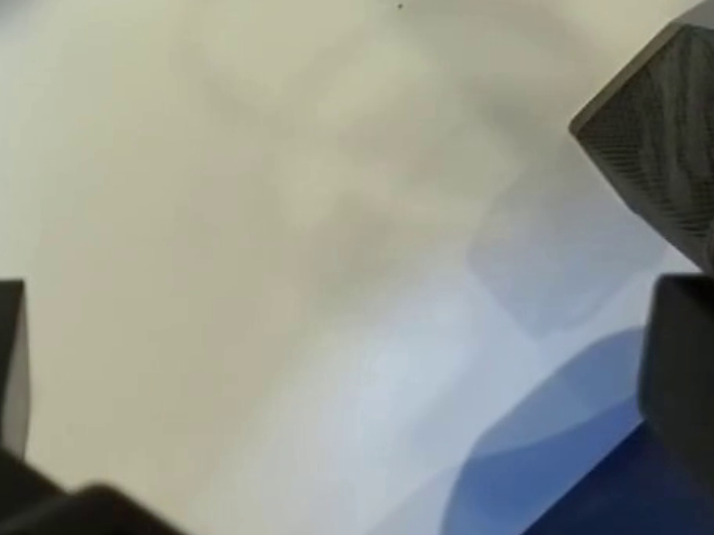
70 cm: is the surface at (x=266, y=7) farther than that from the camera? No.
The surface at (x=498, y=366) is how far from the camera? 58.6 cm.
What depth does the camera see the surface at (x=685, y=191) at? 47.8 cm.
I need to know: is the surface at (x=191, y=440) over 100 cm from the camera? No.
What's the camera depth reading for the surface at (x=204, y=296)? 48.3 cm.
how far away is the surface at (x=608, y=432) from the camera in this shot 64.8 cm.
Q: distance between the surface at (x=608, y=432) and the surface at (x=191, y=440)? 24.1 cm.
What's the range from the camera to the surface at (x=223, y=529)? 55.0 cm.
